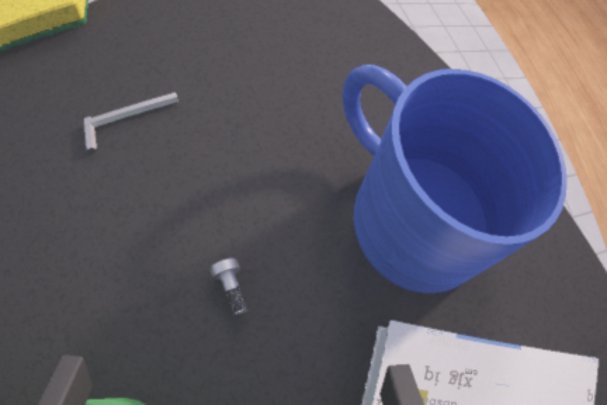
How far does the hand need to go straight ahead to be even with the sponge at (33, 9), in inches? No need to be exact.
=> 9 in
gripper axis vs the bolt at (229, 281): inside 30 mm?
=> Yes
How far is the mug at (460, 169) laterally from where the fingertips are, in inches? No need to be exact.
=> 5 in right
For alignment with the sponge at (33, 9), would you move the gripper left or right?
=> Left
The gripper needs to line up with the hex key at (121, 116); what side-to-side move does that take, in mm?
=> 85 mm left
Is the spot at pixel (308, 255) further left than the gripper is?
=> No
